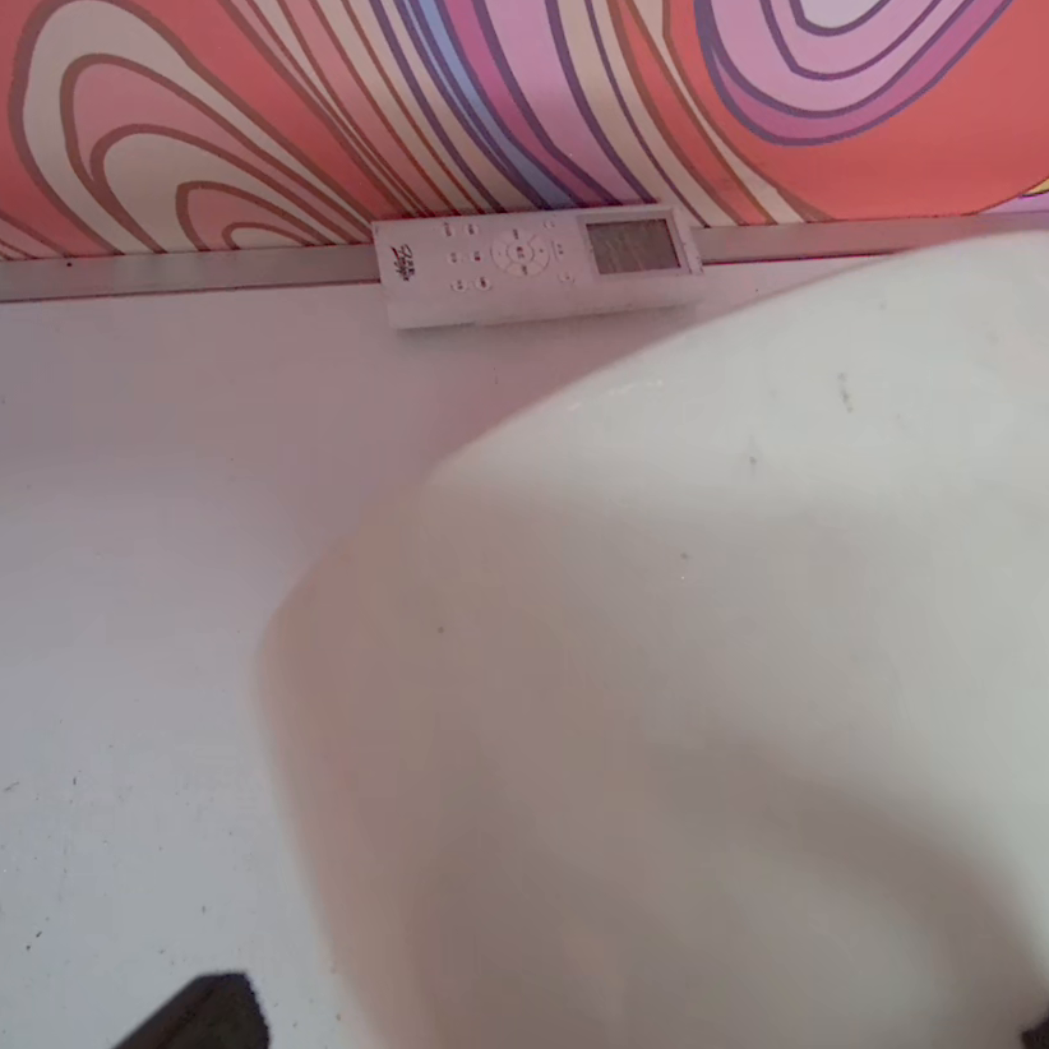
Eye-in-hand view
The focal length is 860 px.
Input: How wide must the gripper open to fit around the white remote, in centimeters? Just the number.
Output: 5.2
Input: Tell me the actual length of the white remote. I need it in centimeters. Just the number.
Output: 15.1
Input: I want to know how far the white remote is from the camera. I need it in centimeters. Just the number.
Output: 40.1
